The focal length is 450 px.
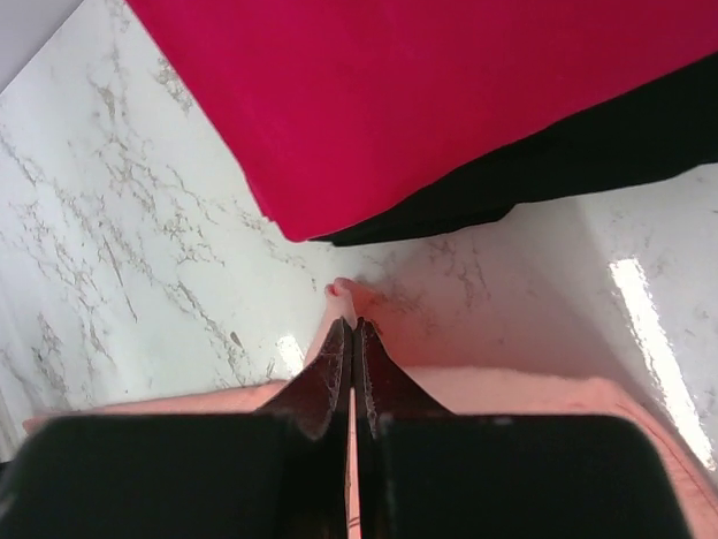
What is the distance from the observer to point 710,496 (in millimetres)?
234

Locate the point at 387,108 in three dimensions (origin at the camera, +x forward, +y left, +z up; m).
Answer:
(0.192, -0.012, 0.069)

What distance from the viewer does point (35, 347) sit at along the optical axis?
50.7 centimetres

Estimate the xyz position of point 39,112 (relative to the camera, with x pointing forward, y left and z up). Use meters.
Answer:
(0.436, 0.312, 0.154)

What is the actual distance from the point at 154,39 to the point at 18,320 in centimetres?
44.8

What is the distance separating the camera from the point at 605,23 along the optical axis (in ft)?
0.50

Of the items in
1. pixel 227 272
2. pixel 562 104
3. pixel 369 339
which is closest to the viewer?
pixel 369 339

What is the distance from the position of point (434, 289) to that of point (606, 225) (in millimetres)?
104

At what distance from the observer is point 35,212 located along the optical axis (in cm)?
46.6

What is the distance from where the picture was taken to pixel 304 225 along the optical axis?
0.25 m

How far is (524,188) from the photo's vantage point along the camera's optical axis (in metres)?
0.22

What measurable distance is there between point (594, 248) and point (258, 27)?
0.20 m

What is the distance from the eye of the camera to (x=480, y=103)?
17.6 centimetres

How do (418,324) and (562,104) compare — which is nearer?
(562,104)

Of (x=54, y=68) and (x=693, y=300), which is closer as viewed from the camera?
(x=693, y=300)

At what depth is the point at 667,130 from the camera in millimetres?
193

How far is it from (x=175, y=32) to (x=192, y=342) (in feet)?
0.84

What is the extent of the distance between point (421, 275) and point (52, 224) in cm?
39.4

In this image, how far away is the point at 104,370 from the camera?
0.46m

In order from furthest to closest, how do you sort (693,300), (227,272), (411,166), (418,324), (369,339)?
(227,272) → (418,324) → (693,300) → (411,166) → (369,339)

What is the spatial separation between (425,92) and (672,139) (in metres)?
0.11

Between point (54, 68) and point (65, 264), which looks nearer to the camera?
point (54, 68)

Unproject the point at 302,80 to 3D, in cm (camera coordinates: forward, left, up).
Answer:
(20.4, 2.6, 8.6)
